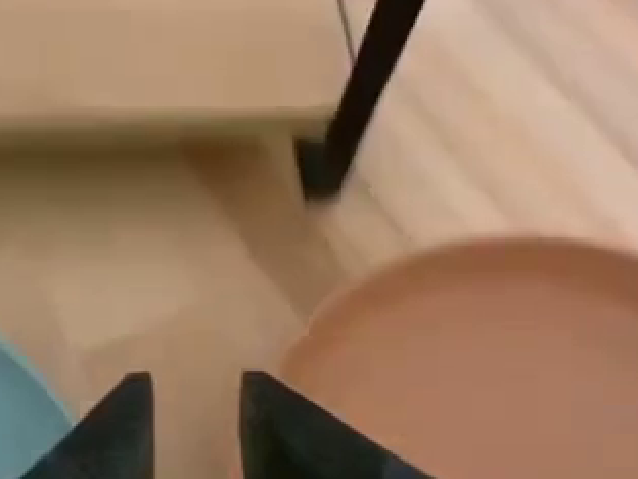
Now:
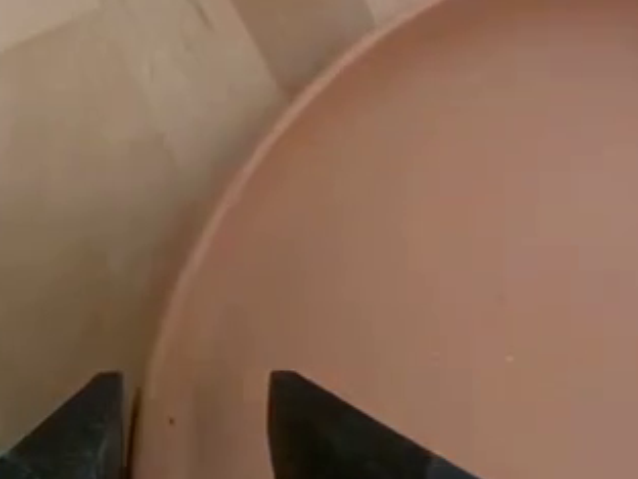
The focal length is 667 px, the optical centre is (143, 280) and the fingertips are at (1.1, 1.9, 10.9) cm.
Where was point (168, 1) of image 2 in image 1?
[243, 293]
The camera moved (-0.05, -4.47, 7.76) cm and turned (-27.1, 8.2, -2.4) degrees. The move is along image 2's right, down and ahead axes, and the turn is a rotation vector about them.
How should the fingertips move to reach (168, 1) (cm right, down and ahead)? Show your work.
Same point in image 1: (243, 293)
Lens distortion: too large to triangulate
Estimated depth ≈ 11.7 cm
Right of the camera = (x − centre x) × depth / focal length = (168 − 143) × 11.7 / 667 = 0.4 cm
Down from the camera = (y − centre y) × depth / focal length = (1 − 280) × 11.7 / 667 = -4.9 cm
From the fingertips = (right, down, depth) − fingertips = (0.4, -4.9, 11.7) − (1.1, 1.9, 10.9) = (-0.7, -6.8, 0.8) cm
Between the fingers? no
